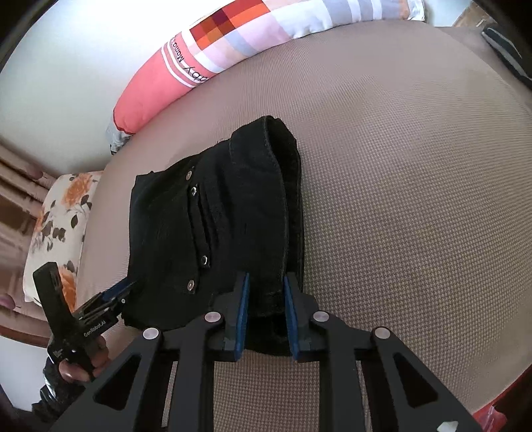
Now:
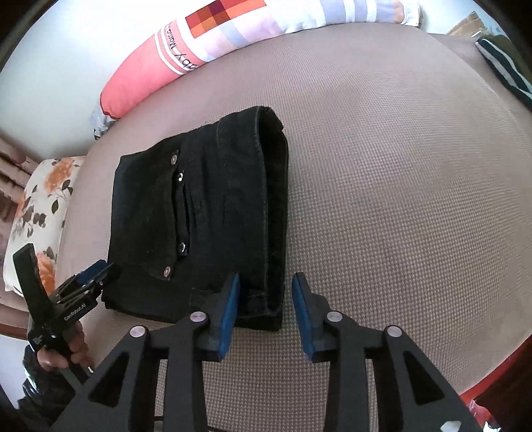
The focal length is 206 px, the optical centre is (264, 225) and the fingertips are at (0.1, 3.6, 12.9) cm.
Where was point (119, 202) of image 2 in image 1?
[137, 222]
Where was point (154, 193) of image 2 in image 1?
[171, 210]
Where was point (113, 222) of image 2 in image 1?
[132, 241]
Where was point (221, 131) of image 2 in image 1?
[234, 143]
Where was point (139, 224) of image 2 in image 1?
[157, 241]
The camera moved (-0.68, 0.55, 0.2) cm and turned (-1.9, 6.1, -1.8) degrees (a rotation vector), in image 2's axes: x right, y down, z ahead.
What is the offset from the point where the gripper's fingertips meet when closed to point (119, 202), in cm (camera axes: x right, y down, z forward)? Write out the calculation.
Same point in image 1: (137, 222)
Lens distortion: too large to triangulate
Depth by eye ≈ 23.1 cm
Right of the camera ≈ -20.0 cm
Down from the camera ≈ -3.2 cm
From the fingertips = (right, down, depth) − fingertips = (-20.0, -3.2, 23.1) − (0.1, 3.6, 12.9) = (-20.1, -6.8, 10.2) cm
Between the fingers? no
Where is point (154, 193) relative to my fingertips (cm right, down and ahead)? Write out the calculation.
Same point in image 1: (171, 210)
Lens distortion: too large to triangulate
Depth by eye ≈ 20.1 cm
Right of the camera ≈ -12.2 cm
Down from the camera ≈ -3.6 cm
From the fingertips = (right, down, depth) − fingertips = (-12.2, -3.6, 20.1) − (0.1, 3.6, 12.9) = (-12.3, -7.2, 7.2) cm
Between the fingers? no
